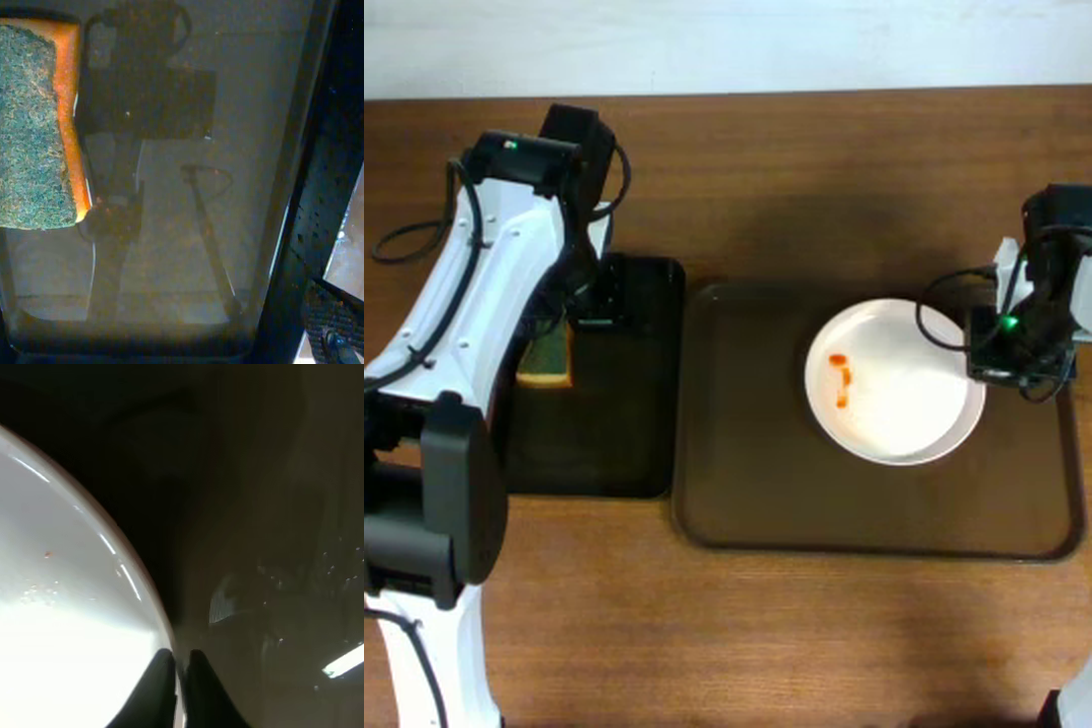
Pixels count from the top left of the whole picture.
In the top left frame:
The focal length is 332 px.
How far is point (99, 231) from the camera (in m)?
0.197
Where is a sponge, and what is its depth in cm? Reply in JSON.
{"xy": [20, 124], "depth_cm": 12.9}
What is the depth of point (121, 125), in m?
0.170
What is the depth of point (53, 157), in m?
0.136
